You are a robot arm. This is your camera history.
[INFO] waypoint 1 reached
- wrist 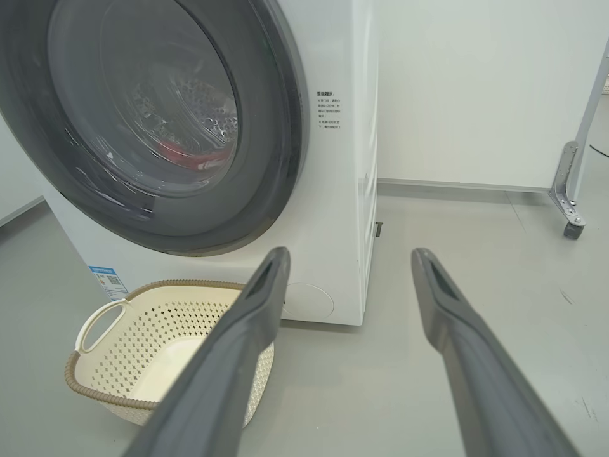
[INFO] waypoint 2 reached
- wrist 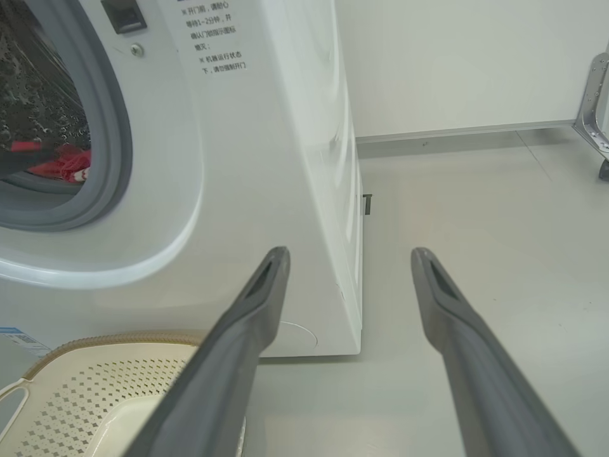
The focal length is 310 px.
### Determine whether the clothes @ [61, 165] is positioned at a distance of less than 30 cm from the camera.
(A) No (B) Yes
(A) No

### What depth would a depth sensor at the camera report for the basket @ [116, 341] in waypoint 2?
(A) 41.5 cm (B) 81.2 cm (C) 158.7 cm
(A) 41.5 cm

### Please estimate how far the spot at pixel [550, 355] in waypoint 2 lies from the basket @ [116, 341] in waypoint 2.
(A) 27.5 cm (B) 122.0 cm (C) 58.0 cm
(C) 58.0 cm

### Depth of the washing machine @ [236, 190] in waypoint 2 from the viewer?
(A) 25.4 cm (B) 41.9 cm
(A) 25.4 cm

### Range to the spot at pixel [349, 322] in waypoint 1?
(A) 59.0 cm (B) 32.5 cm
(A) 59.0 cm

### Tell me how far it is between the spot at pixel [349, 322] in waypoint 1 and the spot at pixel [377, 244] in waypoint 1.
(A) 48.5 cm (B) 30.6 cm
(B) 30.6 cm

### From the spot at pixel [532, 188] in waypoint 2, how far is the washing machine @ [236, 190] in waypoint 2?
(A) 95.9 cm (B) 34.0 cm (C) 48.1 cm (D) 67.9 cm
(D) 67.9 cm

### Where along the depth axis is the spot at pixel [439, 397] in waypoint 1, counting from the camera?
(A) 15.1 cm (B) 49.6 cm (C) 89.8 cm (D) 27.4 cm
(B) 49.6 cm

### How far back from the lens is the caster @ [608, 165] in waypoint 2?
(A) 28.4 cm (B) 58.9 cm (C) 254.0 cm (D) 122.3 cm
(B) 58.9 cm

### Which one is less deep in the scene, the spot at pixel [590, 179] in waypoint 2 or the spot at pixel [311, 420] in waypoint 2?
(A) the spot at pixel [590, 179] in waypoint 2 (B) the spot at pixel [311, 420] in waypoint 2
(B) the spot at pixel [311, 420] in waypoint 2

